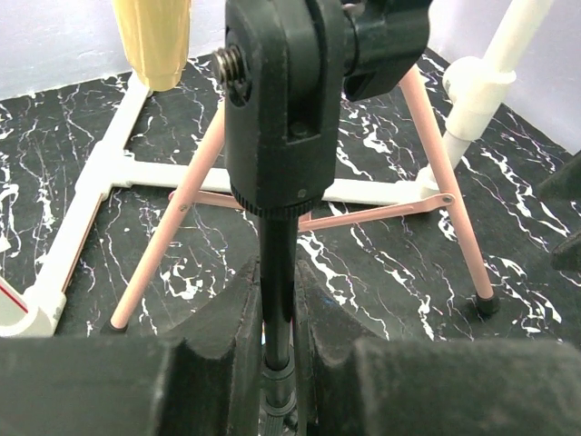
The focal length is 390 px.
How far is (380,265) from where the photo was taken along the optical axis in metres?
0.405

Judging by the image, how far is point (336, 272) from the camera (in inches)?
15.61

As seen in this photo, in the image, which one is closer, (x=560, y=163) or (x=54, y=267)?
(x=54, y=267)

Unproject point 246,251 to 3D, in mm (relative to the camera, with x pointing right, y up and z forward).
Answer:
(-45, -34, 405)

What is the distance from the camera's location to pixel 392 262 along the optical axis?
0.408 meters

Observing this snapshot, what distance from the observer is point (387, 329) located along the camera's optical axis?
0.363 m

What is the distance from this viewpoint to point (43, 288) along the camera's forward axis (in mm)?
333

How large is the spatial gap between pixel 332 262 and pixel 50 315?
26.1cm

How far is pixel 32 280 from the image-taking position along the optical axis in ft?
1.206

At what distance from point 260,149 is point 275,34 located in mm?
21

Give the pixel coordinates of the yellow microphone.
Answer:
(152, 36)

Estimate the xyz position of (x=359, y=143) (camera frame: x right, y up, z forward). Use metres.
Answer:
(0.091, 0.097, 0.518)

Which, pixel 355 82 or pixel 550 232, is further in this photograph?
pixel 550 232

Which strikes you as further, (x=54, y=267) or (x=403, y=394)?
(x=54, y=267)

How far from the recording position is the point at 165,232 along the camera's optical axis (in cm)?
27.6

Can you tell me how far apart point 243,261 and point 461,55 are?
1.770 feet

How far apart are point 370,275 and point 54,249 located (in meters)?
0.305

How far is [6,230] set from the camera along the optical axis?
15.72 inches
